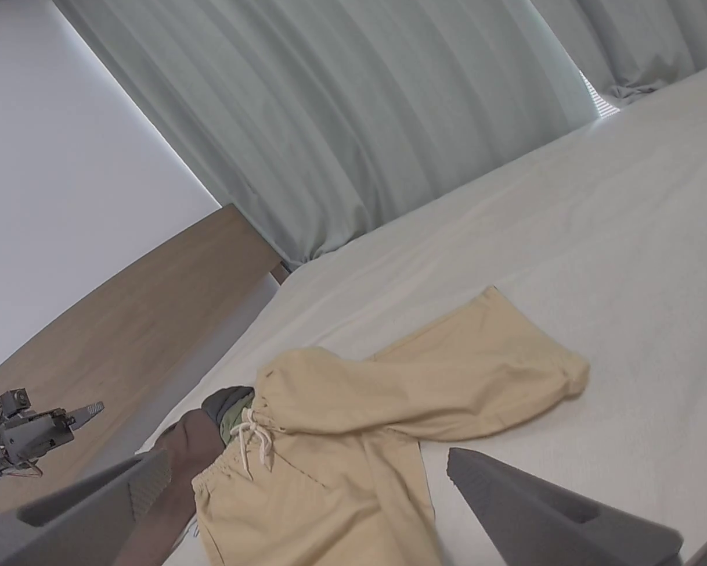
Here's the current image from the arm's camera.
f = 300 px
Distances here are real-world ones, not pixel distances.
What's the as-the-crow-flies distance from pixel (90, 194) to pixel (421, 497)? 1450 mm
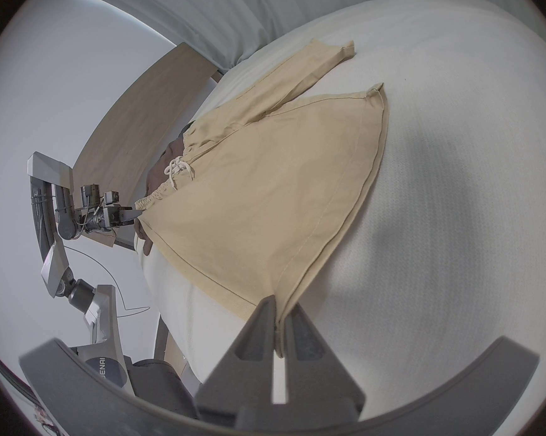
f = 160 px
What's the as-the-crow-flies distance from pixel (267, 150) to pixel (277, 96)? 119 mm
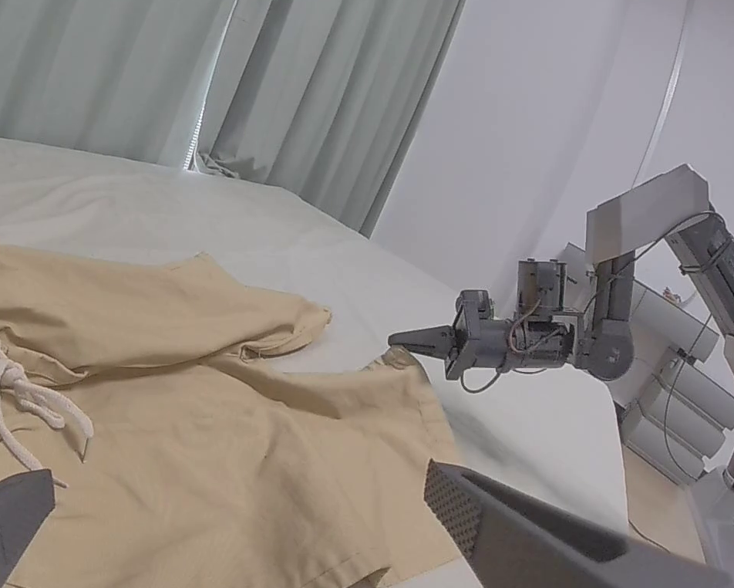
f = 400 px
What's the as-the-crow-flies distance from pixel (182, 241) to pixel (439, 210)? 1929 mm
